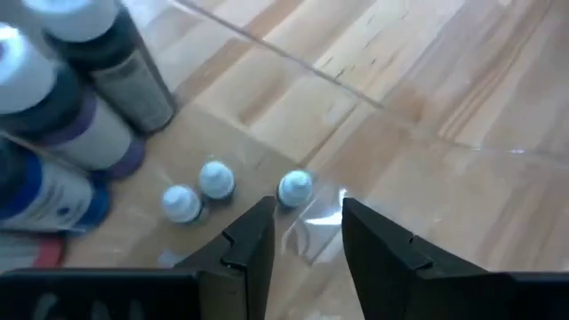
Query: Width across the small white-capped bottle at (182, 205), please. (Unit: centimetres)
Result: I'd put it at 1.8 centimetres.
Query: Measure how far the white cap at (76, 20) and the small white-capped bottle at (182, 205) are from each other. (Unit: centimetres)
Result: Best guess: 8.4 centimetres.
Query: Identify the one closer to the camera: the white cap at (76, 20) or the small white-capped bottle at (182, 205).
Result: That would be the white cap.
